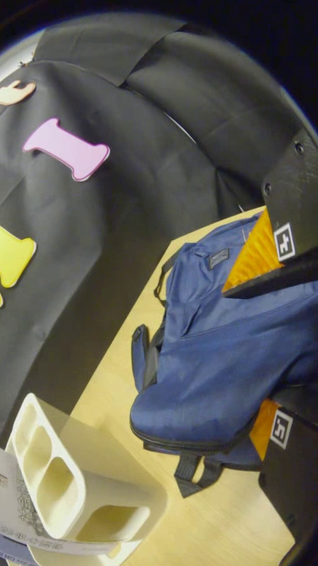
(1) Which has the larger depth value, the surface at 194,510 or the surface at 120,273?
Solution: The surface at 120,273
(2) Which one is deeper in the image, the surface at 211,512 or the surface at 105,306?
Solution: The surface at 105,306
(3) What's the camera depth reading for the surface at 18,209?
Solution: Around 19.8 in
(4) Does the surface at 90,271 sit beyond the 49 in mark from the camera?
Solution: No
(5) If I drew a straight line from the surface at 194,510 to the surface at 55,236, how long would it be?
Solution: Around 28.0 in
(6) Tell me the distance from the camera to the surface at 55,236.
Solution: Around 22.4 in
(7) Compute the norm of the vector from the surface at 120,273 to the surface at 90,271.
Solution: Around 4.4 in
